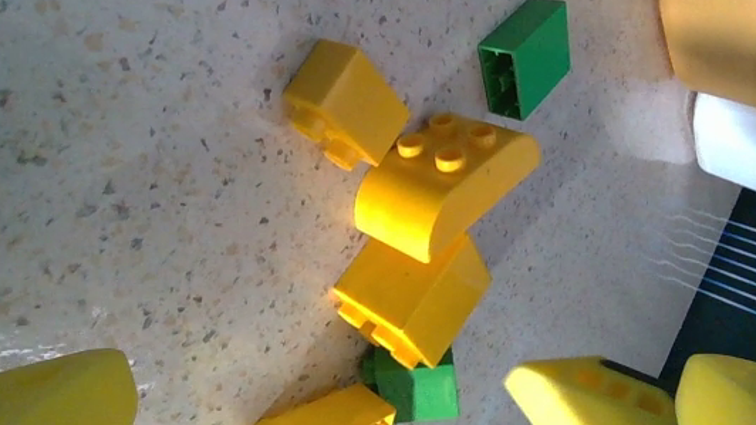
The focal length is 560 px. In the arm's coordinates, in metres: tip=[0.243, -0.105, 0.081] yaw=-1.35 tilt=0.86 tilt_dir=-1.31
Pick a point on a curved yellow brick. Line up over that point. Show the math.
Curved yellow brick: pixel (446, 185)
Where the gripper would land: (185, 233)
Error right in the image ≈ 0.067 m
Error up in the image ≈ -0.003 m
Image right, in the arm's axes = (cos(yaw), sin(yaw)) = (cos(-1.35), sin(-1.35)) = (0.219, -0.976)
Image up, in the arm's axes = (-sin(yaw), cos(yaw)) = (0.976, 0.219)
Move = error right × image right + error up × image up = 0.067 × (0.219, -0.976) + (-0.003) × (0.976, 0.219) = (0.012, -0.066) m
Goal = tip + move = (0.243, -0.105) + (0.012, -0.066) = (0.255, -0.171) m
Length of the move = √(0.012² + (-0.066)²) = 0.067 m
Lined up already (within 0.02 m)? 0.067 ≥ 0.02, so no
